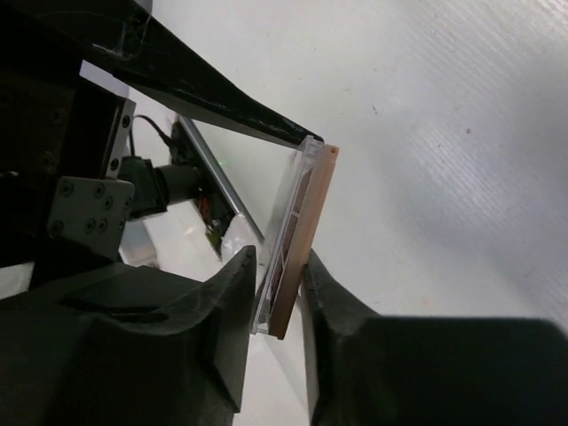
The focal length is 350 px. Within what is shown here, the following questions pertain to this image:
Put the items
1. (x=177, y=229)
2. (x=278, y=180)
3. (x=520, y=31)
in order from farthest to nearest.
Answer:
(x=177, y=229) > (x=278, y=180) > (x=520, y=31)

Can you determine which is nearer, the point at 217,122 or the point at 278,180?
the point at 217,122

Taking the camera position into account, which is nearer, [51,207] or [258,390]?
[51,207]

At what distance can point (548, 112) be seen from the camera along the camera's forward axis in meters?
0.193

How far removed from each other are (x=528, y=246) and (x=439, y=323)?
0.752 feet

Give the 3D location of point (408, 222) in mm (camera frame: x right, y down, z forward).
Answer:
(95, 10, 283)

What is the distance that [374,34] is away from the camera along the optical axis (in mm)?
263

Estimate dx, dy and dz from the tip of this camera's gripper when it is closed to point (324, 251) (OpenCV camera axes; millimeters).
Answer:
(41, 25, 228)

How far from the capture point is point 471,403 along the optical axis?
0.096 ft

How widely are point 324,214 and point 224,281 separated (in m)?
0.265

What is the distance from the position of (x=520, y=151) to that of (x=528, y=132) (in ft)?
0.038

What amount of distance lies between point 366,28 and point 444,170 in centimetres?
12.4

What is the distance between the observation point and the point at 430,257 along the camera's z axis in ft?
0.906

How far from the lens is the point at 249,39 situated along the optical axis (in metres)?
0.380

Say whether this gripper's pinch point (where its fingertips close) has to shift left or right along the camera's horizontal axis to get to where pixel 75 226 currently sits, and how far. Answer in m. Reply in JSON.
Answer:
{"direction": "left", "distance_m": 0.078}

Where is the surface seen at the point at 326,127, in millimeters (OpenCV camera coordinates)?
(32, -78, 327)

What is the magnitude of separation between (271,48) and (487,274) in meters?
0.288

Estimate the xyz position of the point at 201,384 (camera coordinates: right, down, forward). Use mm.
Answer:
(-17, 34, 66)

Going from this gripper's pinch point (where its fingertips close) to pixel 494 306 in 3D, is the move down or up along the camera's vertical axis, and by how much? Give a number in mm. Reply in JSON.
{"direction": "down", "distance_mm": 49}

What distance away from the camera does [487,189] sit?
0.750 feet

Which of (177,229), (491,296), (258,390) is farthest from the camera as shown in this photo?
(177,229)

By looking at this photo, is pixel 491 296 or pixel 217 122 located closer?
pixel 217 122

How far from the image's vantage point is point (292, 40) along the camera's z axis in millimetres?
331

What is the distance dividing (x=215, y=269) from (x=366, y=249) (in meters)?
0.369

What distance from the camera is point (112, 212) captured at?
0.155 meters

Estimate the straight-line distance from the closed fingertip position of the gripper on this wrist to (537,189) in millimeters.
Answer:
167

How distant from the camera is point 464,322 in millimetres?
34
